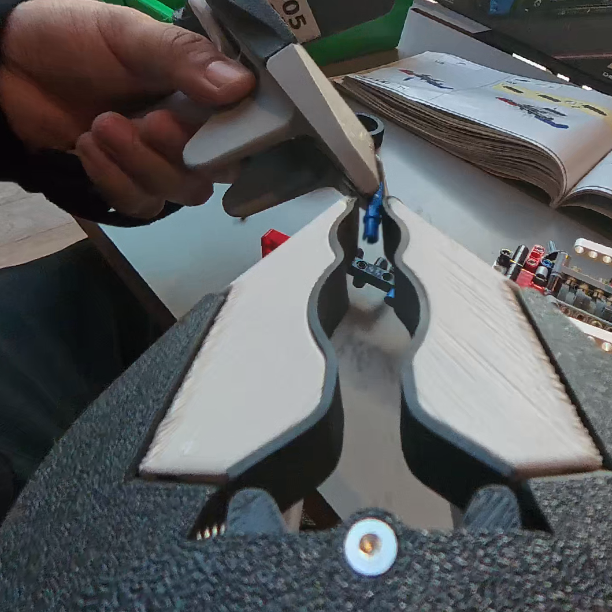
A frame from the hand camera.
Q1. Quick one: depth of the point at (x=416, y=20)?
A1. It's roughly 64.1 centimetres from the lens.

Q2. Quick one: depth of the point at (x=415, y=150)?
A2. It's roughly 39.1 centimetres from the lens.

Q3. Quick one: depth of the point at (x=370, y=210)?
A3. It's roughly 14.6 centimetres from the lens.

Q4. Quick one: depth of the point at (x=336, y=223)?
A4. It's roughly 11.7 centimetres from the lens.

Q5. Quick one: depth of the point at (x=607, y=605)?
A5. It's roughly 4.7 centimetres from the lens.

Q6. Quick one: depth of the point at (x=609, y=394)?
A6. It's roughly 7.0 centimetres from the lens.

